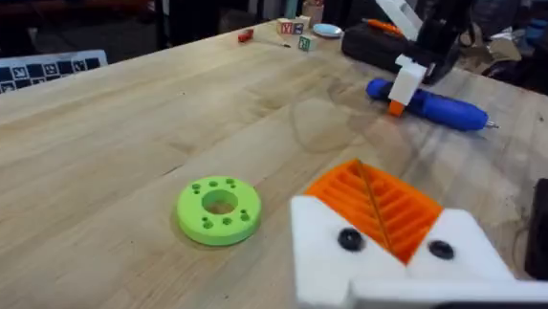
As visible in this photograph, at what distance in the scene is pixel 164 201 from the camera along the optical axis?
388mm

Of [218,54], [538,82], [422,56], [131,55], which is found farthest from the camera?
[131,55]

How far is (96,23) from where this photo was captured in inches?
129.04

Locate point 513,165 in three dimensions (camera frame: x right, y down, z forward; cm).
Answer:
(36.7, 1.6, 53.5)

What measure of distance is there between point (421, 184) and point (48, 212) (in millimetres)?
445

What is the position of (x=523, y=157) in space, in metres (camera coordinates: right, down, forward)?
(0.399, 0.005, 0.557)

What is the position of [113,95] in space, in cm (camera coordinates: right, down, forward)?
(-25.9, -9.6, 56.2)

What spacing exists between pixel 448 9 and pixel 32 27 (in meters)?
1.418

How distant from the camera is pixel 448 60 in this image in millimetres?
766

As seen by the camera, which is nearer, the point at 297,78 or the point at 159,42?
the point at 297,78

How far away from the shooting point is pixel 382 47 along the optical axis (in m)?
0.771

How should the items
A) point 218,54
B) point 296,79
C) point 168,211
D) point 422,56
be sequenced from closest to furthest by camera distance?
point 168,211 < point 422,56 < point 296,79 < point 218,54

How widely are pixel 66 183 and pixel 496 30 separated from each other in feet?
5.583

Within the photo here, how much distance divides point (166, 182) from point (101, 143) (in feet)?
0.389

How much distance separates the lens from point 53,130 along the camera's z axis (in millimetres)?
469

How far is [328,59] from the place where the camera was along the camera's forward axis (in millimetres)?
811

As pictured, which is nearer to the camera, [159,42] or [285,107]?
[285,107]

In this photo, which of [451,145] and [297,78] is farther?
[297,78]

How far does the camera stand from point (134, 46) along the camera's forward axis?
2.939 metres

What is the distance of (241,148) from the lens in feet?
1.594

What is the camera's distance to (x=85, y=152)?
1.443 feet

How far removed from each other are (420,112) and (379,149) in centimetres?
15.1

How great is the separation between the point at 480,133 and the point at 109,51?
2855 mm
